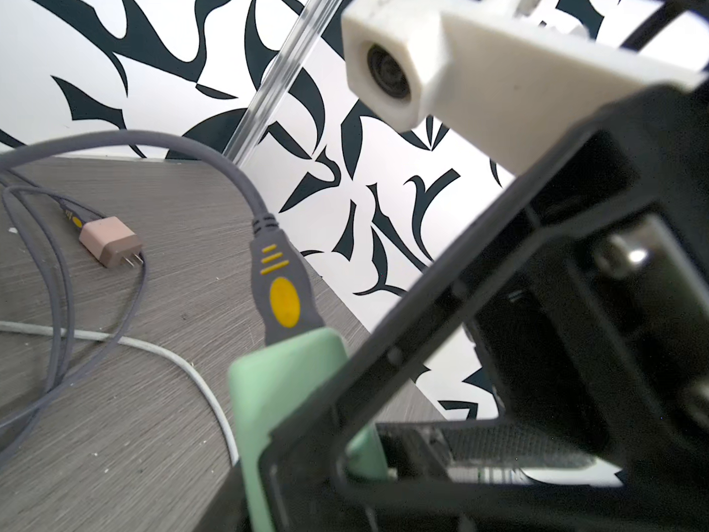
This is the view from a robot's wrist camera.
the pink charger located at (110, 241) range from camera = 0.341m
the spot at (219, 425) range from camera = 0.325m
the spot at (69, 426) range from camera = 0.241m
